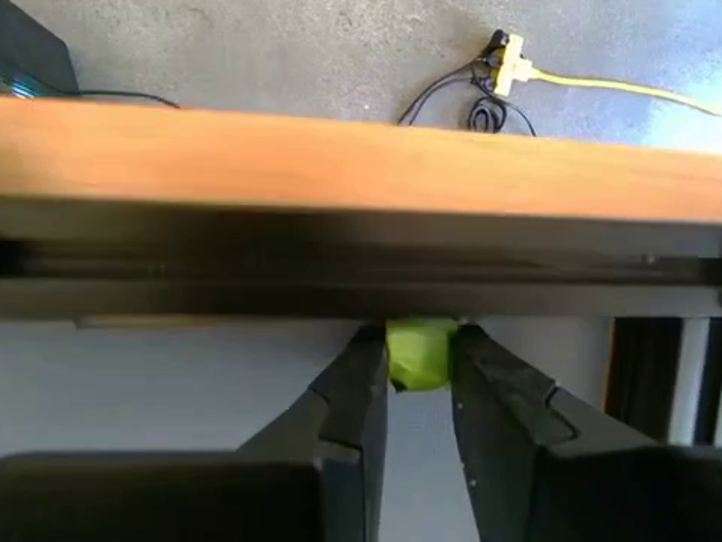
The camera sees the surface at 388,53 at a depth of 0.114 metres.
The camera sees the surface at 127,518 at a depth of 0.035 metres.
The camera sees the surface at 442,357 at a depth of 0.099 metres.
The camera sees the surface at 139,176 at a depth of 0.083 metres.
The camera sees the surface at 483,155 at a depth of 0.101 metres.
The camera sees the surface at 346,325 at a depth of 0.113 metres.
